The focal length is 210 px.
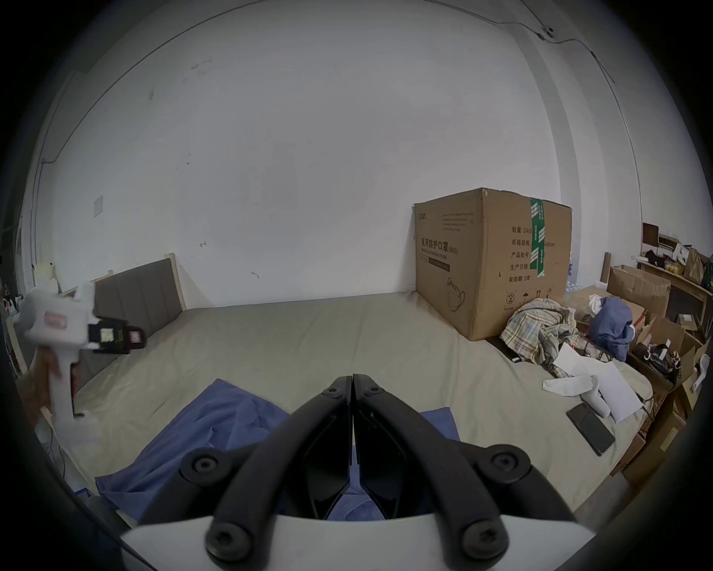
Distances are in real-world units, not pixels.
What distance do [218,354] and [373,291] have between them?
83.8 cm

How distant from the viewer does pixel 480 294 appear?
0.589 m

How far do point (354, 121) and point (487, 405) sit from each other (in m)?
1.306

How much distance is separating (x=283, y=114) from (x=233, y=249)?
820 millimetres

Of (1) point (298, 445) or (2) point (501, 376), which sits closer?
(1) point (298, 445)

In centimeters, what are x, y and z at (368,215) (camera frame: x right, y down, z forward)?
(6.2, -37.2, 107.1)

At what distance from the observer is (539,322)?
485 mm

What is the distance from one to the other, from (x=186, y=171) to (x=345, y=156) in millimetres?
1003

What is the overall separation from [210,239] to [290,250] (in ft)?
1.681

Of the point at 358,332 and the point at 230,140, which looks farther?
the point at 230,140

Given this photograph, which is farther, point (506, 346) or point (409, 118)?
point (409, 118)

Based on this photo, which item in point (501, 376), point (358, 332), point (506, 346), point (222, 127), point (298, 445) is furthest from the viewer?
point (222, 127)

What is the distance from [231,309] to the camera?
1051mm

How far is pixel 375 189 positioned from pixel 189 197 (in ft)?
3.671

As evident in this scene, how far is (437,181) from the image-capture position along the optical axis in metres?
1.027

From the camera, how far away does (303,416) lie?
68 millimetres

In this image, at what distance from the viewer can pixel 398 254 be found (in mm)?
1143

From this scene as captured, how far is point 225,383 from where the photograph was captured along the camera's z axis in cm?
46.6

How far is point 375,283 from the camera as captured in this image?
1174mm

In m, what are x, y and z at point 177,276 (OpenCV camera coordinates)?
(-1.159, -0.061, 1.045)

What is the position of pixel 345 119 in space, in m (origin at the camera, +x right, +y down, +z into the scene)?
(-0.062, -0.895, 0.903)

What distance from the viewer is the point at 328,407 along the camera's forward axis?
0.074 metres

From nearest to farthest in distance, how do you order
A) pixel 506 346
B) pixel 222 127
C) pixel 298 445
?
pixel 298 445
pixel 506 346
pixel 222 127
